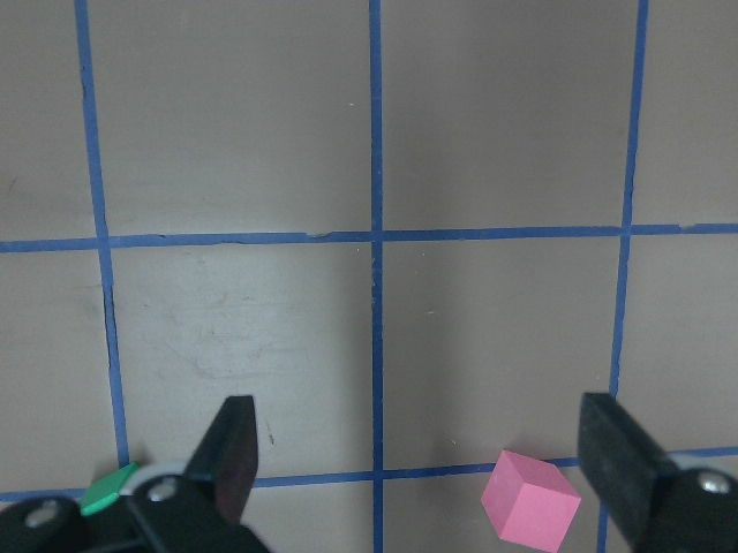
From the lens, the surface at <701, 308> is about 52.8 cm away.
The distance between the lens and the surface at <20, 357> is 47.0 cm.
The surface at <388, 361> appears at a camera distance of 50.5 cm.
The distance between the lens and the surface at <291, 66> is 45.5 cm.
